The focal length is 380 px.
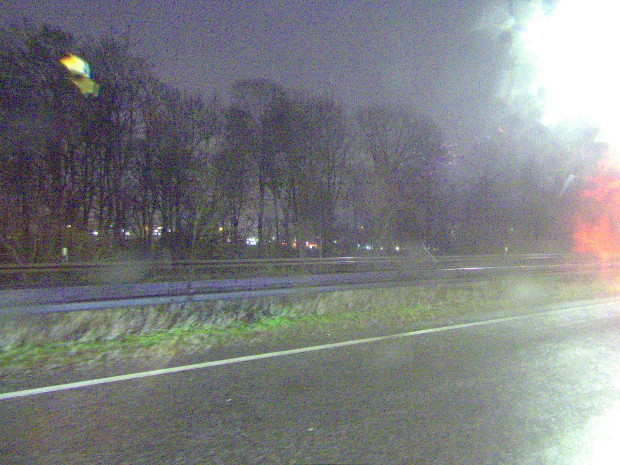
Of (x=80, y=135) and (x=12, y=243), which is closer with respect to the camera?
(x=12, y=243)

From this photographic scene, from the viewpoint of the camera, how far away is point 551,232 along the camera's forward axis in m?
36.1

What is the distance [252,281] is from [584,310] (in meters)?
6.45

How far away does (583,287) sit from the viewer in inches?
400

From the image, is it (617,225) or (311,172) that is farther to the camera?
(311,172)

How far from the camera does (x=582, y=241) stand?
3724 centimetres

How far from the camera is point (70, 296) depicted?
5130 millimetres

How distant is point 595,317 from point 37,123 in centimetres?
2665

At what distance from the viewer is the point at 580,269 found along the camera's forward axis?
10.8 metres

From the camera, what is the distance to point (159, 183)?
91.8 ft

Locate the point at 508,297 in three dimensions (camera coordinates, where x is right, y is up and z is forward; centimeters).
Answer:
(455, -142, 842)

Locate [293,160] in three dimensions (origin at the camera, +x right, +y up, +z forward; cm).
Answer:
(-95, 410, 2273)

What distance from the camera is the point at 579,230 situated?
35.4 metres

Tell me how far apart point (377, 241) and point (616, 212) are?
16.5 metres

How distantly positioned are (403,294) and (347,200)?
23.7 meters

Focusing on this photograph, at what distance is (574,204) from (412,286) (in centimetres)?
3333

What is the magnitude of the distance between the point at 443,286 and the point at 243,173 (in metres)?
17.1

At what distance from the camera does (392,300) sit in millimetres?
7383

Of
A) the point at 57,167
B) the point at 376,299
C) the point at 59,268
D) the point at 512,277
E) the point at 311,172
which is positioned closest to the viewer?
the point at 376,299

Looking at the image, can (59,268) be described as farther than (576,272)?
Yes

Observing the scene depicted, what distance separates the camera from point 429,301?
306 inches

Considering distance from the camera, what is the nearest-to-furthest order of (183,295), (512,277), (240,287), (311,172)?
(183,295) < (240,287) < (512,277) < (311,172)

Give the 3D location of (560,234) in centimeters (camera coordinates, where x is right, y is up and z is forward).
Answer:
(2420, -14, 3526)
